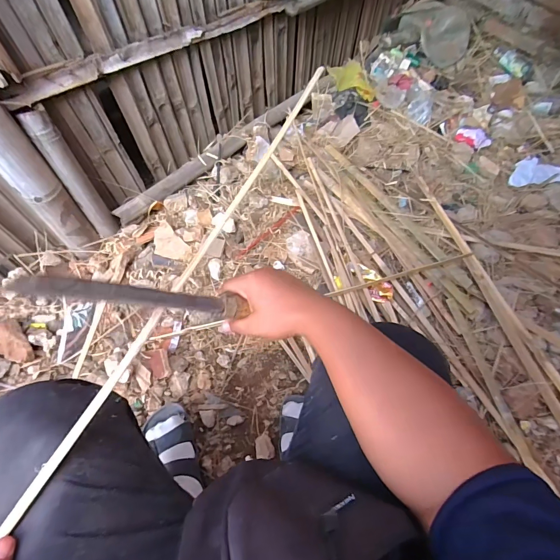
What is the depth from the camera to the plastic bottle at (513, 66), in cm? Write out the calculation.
Edge pixels: (494, 50), (531, 76)
Actual size parallel to the image plane ≈ 16.3 cm
Apparent size = √((531 - 494)² + (76 - 50)²) = 45 px
Focal length ≈ 350 px
Depth = focal length · actual size / apparent size = 350 · 16.3 / 45 = 126.8 cm
